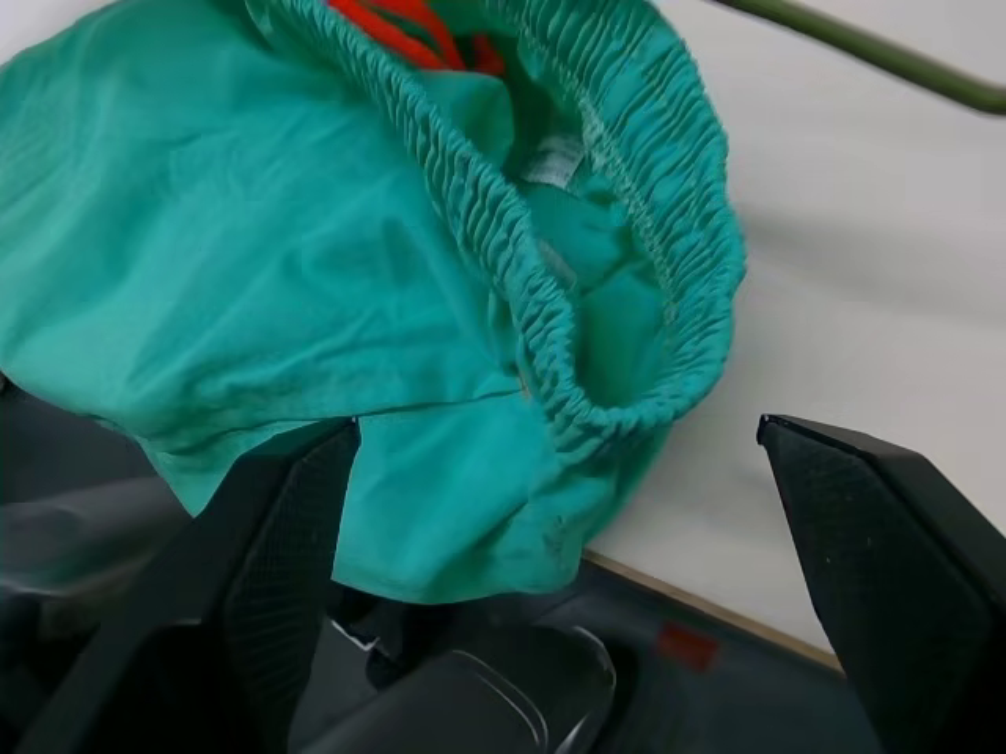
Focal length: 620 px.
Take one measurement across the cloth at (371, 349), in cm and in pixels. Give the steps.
Physical span ≈ 12.7 cm
Opposite edges: (371, 41), (371, 591)
Apparent span = 591 − 41 = 550 px
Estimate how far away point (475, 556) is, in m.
0.149
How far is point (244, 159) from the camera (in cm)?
19.1
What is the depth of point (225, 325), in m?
0.168
